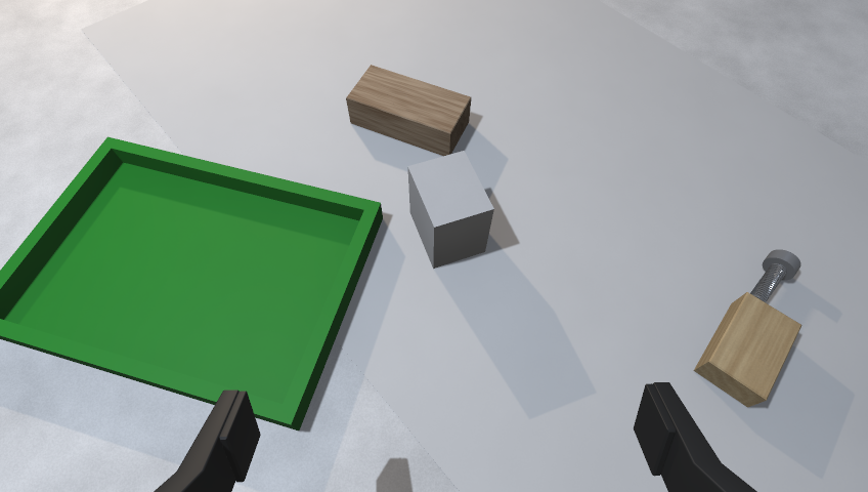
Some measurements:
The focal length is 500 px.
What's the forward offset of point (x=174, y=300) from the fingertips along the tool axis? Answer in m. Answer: about 0.108 m
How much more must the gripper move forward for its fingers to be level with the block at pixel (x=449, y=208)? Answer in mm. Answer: about 117 mm
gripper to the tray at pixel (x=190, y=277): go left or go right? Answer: left
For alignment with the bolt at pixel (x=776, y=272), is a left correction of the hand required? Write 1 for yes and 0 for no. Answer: 0
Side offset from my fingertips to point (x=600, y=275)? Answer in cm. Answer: right 8.5 cm
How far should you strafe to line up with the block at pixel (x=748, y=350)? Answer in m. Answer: right 0.141 m
